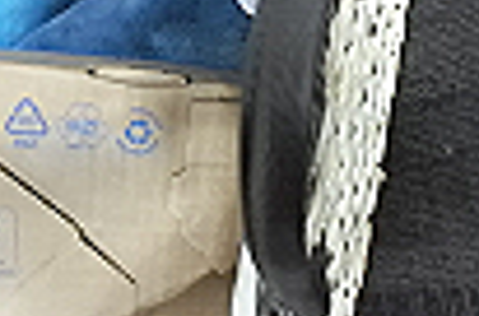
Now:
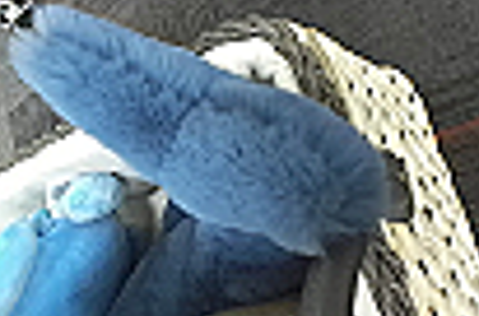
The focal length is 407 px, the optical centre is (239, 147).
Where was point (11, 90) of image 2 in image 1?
out of view
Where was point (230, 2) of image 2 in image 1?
out of view
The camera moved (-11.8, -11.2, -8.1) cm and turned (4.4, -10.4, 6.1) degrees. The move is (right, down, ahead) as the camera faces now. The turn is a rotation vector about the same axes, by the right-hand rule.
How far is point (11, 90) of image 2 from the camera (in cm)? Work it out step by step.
In image 1: out of view, so can't triangulate
Estimated depth ~ 93.7 cm
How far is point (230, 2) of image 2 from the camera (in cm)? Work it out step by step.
In image 1: out of view, so can't triangulate
Estimated depth ~ 54.5 cm
